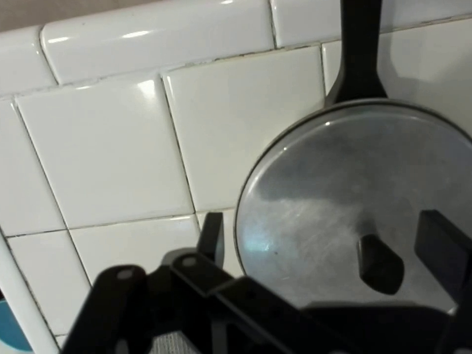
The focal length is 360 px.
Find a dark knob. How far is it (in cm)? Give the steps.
Pixel: (380, 262)
Edges: (363, 281), (392, 250)
Size in pixels = sqrt((392 - 363)^2 + (281 - 250)^2) = 42 px
True size: about 2.2 cm
Depth = focal length * true size / size in pixels = 360 * 2.2 / 42 = 18.9 cm
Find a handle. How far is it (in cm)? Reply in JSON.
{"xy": [358, 84], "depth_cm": 20.8}
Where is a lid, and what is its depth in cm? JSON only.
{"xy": [373, 162], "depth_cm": 19.3}
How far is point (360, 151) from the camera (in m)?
0.191
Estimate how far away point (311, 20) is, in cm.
23.2
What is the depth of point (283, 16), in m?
0.232
